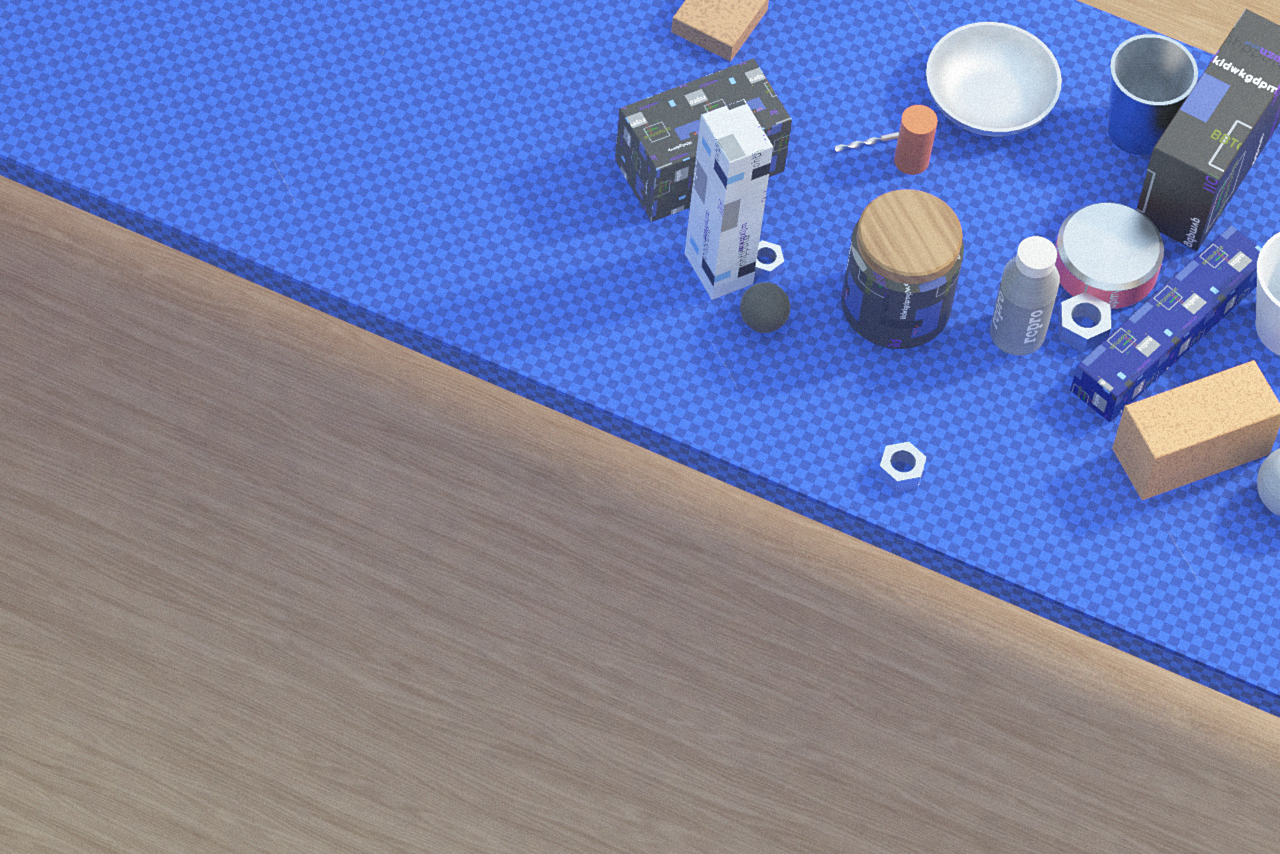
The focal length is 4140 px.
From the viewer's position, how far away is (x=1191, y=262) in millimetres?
3271

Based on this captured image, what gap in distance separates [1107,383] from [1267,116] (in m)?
0.275

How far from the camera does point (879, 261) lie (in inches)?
124.89

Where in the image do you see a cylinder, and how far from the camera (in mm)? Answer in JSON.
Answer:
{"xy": [915, 139], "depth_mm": 3305}

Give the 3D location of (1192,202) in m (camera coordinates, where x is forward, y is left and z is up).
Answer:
(3.277, -0.438, 0.178)

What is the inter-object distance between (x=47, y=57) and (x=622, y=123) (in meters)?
0.477

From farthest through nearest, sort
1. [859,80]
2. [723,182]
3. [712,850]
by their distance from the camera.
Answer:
[712,850], [859,80], [723,182]

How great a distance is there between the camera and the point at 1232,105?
3.276 metres

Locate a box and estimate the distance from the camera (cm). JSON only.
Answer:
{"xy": [728, 198], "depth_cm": 315.4}

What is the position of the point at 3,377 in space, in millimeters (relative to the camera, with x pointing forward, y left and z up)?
(3910, 602, 47)

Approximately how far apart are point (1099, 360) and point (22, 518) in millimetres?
1122

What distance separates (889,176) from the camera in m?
3.345

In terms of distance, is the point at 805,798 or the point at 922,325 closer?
the point at 922,325

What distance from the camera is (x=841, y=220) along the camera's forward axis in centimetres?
331.9

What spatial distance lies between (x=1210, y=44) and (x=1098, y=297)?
3.259 ft

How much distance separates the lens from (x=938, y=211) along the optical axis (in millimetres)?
3200

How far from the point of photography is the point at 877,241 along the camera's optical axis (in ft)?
10.439

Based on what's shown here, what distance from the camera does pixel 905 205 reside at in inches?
126.02

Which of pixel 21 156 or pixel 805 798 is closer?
pixel 21 156
